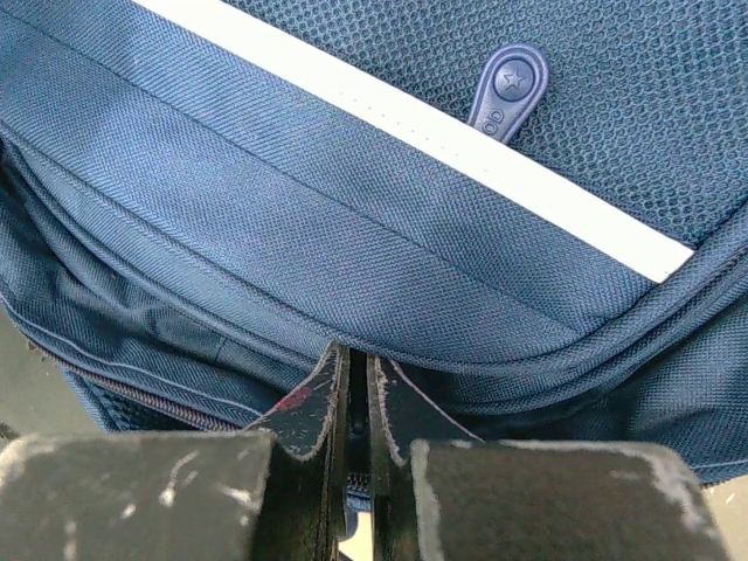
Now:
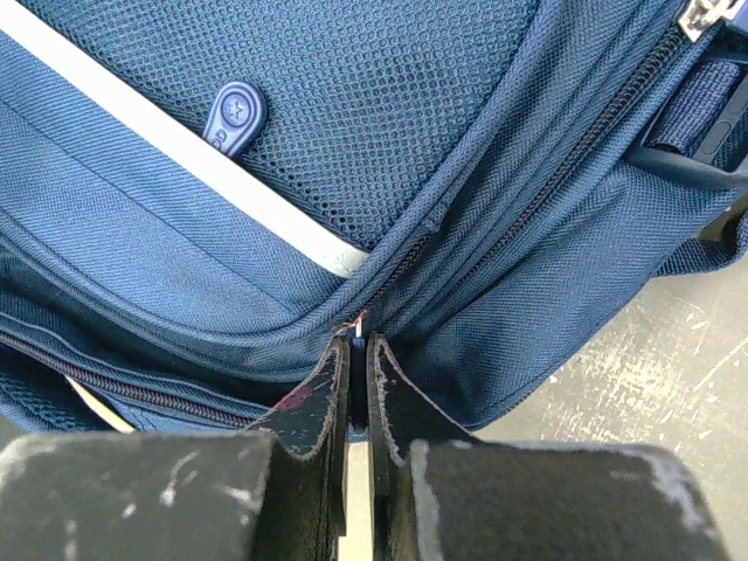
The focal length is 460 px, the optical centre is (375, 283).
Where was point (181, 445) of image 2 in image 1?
on the gripper
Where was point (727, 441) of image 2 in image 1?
out of view
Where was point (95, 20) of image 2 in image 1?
out of view
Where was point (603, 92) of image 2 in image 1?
out of view
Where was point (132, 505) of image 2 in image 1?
on the gripper
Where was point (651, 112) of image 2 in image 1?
out of view
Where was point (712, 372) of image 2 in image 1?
out of view
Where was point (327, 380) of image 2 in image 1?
on the gripper
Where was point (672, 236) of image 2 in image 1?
out of view
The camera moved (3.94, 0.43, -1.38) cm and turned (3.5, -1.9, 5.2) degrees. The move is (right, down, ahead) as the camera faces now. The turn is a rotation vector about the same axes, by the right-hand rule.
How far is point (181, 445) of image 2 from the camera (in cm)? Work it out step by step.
In image 1: it moves with the camera, so can't triangulate
Depth ≈ 3.4 cm
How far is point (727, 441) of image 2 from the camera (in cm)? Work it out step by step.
In image 1: out of view, so can't triangulate
Depth ≈ 17.1 cm
